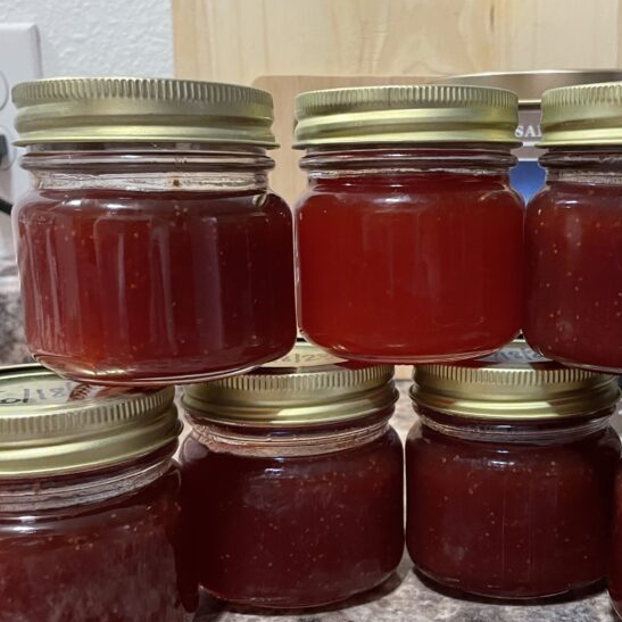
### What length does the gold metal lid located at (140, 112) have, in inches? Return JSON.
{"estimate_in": 2.7}

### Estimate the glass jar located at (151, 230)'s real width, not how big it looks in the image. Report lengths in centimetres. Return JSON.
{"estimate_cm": 7.4}

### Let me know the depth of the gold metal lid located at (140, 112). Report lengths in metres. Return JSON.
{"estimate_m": 0.437}

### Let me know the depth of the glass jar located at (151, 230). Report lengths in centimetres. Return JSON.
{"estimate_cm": 43.7}

